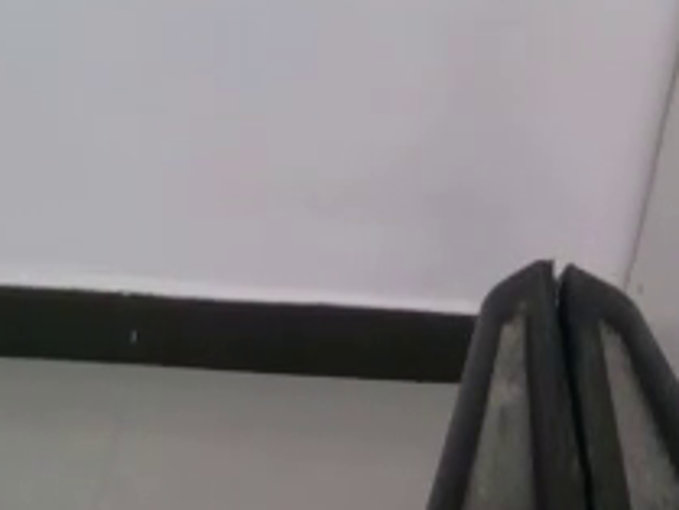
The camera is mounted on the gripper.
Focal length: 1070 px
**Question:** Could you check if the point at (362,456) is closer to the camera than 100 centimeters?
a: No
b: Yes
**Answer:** b

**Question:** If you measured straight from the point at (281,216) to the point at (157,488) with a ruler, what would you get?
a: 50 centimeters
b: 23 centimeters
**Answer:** b

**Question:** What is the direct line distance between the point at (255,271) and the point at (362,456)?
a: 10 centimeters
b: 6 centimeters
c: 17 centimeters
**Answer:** c

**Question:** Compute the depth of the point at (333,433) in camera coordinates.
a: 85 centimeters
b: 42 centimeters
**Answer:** a

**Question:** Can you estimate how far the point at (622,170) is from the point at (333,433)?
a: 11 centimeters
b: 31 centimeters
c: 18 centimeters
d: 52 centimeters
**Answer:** b

